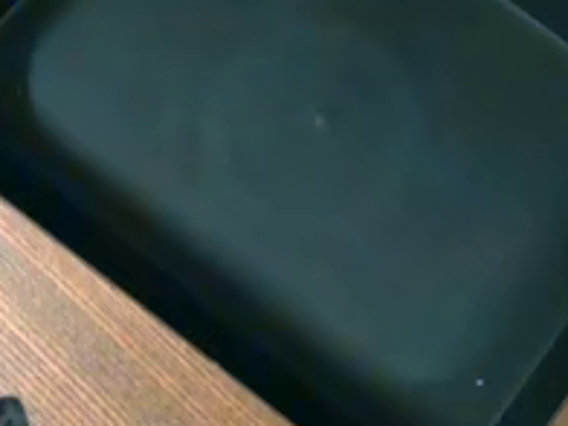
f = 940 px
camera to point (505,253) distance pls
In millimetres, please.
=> I'd say 364 millimetres.
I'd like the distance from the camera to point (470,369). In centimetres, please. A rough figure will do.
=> It's roughly 36 centimetres from the lens.
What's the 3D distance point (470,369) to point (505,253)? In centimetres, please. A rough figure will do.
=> Roughly 5 centimetres in a straight line.
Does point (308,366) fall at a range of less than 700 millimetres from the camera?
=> yes
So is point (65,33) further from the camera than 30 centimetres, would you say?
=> yes
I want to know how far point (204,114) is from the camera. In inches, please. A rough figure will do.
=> Close to 15 inches.
